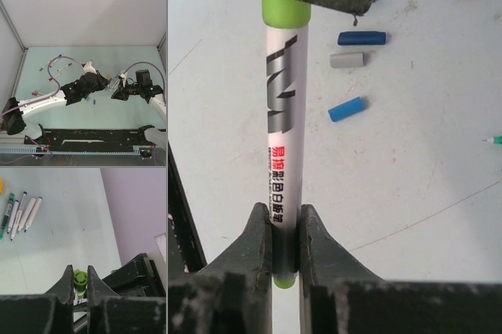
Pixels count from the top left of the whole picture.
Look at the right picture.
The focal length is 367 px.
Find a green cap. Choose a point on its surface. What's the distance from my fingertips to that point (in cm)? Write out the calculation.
Where the fingertips would meet: pixel (287, 212), depth ≈ 14.9 cm
Green cap: pixel (286, 7), depth ≈ 7.7 cm
Ahead = object depth - fingertip depth = 7.7 - 14.9 = -7.2 cm
Right of the fingertips ≈ 0.0 cm
Down from the fingertips ≈ -5.2 cm
Distance = sqrt(ahead^2 + right^2 + down^2) = sqrt((-7.2)^2 + 0.0^2 + (-5.2)^2) = 8.9 cm
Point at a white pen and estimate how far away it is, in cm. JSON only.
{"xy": [286, 117], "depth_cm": 9.3}
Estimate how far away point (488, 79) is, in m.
0.29
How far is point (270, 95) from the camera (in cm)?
9.1
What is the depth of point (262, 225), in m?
0.12
